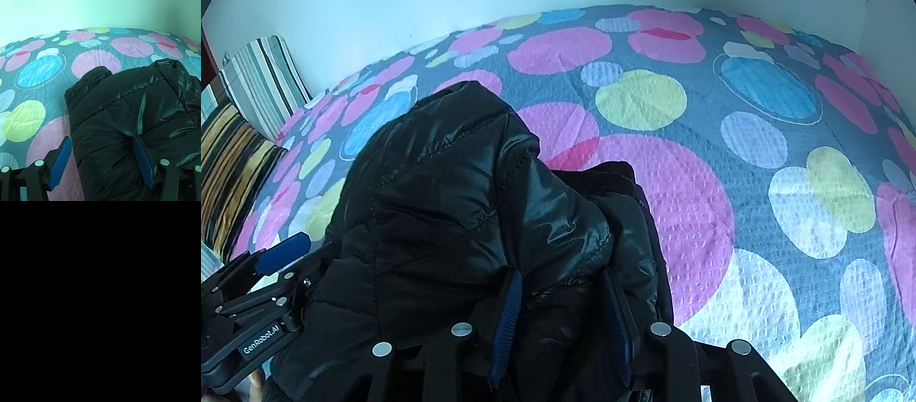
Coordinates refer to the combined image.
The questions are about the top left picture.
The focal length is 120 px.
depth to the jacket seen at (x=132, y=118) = 118 mm
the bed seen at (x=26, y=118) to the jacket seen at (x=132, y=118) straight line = 200 mm
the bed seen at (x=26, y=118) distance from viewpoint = 210 mm
